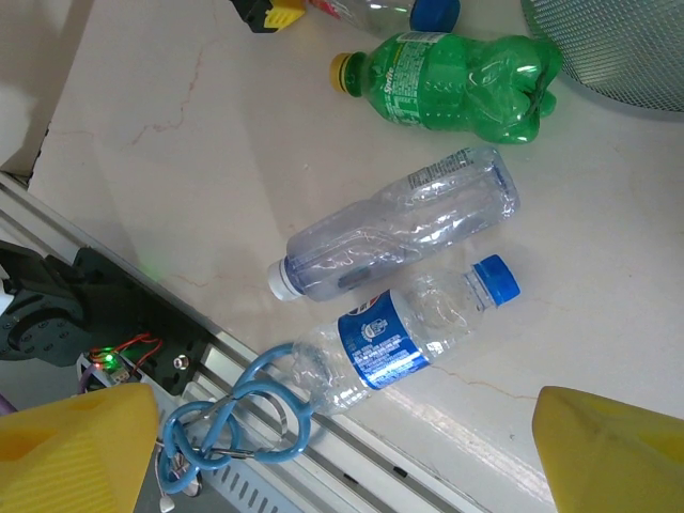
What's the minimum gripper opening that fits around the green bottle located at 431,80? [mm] Approximately 56 millimeters.
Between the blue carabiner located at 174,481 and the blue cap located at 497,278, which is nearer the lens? The blue cap.
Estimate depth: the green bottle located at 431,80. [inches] Approximately 10.1 inches.
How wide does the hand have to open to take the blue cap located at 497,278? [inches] Approximately 0.7 inches.
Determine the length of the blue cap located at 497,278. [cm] Approximately 2.9 centimeters.
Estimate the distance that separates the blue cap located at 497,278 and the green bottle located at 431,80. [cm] Approximately 12.8 centimeters.
